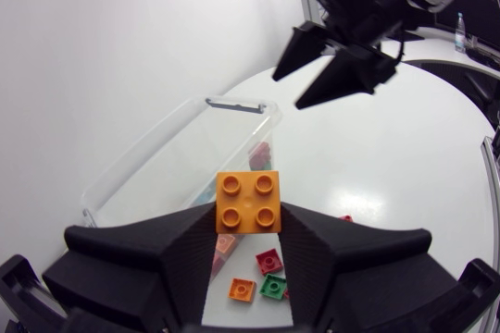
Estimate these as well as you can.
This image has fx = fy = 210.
Which statement about distance from the camera is true: the lime-green plastic duplo brick at pixel [276, 283] is nearer or the orange brick at pixel [247, 194] is nearer?
A. the lime-green plastic duplo brick is nearer B. the orange brick is nearer
=> B.
If the photo is revealed on screen with a downward wipe, which of the lime-green plastic duplo brick at pixel [276, 283] or the orange brick at pixel [247, 194] shows up first?
A. the orange brick B. the lime-green plastic duplo brick
=> A.
